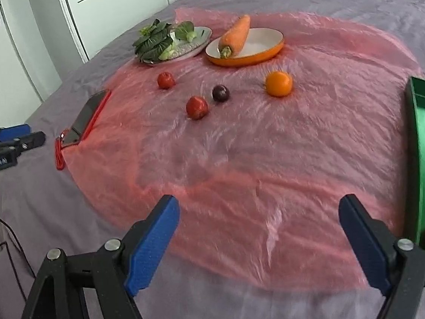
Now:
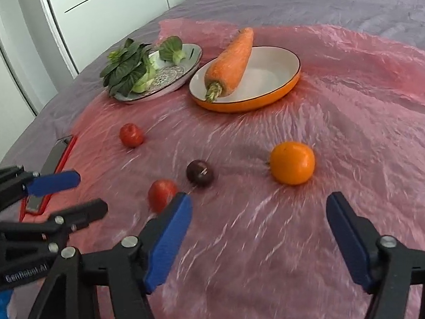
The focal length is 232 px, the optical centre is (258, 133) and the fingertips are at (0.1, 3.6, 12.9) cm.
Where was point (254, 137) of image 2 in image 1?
[254, 75]
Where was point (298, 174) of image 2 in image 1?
[282, 87]
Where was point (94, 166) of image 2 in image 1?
[135, 102]
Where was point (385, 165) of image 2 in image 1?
[336, 84]
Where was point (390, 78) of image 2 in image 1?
[348, 45]
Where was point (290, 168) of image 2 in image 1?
[278, 84]
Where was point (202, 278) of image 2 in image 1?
[225, 144]
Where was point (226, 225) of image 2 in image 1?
[239, 115]
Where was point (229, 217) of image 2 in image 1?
[241, 111]
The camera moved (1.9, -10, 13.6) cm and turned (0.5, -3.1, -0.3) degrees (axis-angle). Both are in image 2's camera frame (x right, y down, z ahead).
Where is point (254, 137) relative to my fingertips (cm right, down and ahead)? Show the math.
In image 1: (254, 75)
Lens distortion: small
Without the rotation = (254, 75) rotated by (-0.5, 3.1, 0.3) degrees = (267, 77)
Disparity in y = 77 - 137 = -60 px
Pixels from centre = 77 - 133 = -56 px
Depth = (focal length * move down - pixels from centre * move ahead) / disparity = (232 * (-10) - (-56) * 13.6) / (-60) = (-2320 - (-761.6)) / (-60) = -1558.4 / (-60) = 26.0 cm
Right of the camera = (x - centre x) * depth / focal length = (254 - 258) * 26.0 / 232 = -0.4 cm
Down from the camera = (y - centre y) * depth / focal length = (137 - 133) * 26.0 / 232 = 0.4 cm
Offset = (right, down, depth) - fingertips = (-0.4, 0.4, 26.0) - (0.1, 3.6, 12.9) = (-0.5, -3.2, 13.1) cm
Between the fingers? no
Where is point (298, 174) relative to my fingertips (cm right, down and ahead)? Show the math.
In image 1: (282, 87)
Lens distortion: small
Without the rotation = (282, 87) rotated by (-0.5, 3.1, 0.3) degrees = (295, 89)
Disparity in y = 89 - 174 = -85 px
Pixels from centre = 89 - 133 = -44 px
Depth = (focal length * move down - pixels from centre * move ahead) / disparity = (232 * (-10) - (-44) * 13.6) / (-85) = (-2320 - (-598.4)) / (-85) = -1721.6 / (-85) = 20.3 cm
Right of the camera = (x - centre x) * depth / focal length = (298 - 258) * 20.3 / 232 = 3.5 cm
Down from the camera = (y - centre y) * depth / focal length = (174 - 133) * 20.3 / 232 = 3.6 cm
Offset = (right, down, depth) - fingertips = (3.5, 3.6, 20.3) - (0.1, 3.6, 12.9) = (3.4, 0.0, 7.4) cm
Between the fingers? no
